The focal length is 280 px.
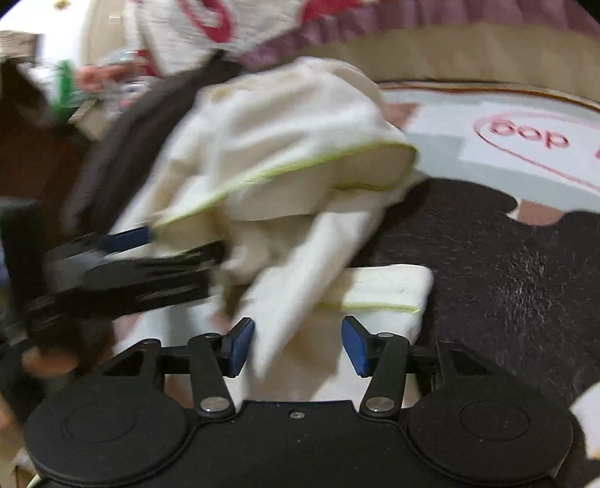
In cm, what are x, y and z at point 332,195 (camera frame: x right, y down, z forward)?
(3.0, -5.2, 22.4)

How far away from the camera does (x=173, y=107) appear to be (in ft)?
1.01

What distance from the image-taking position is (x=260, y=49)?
386 millimetres

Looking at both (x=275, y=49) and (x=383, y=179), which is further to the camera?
(x=275, y=49)

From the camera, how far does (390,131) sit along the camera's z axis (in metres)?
0.19

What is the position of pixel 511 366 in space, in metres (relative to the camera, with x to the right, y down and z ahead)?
(0.112, 0.055, 0.106)

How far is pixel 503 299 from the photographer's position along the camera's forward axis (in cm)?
12.6

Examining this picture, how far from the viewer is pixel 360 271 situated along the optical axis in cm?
18.0

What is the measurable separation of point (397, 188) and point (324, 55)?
299 mm

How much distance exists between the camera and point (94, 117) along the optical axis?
25.76 inches

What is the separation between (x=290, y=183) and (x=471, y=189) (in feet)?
0.45

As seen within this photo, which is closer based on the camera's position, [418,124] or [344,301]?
[344,301]

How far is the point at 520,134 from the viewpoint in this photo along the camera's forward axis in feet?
0.55

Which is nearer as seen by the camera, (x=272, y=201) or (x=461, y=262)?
(x=461, y=262)

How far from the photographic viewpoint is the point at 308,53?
366 millimetres

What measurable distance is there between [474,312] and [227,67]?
0.42m

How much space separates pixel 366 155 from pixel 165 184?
0.20m

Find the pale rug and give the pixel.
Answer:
(468, 124)
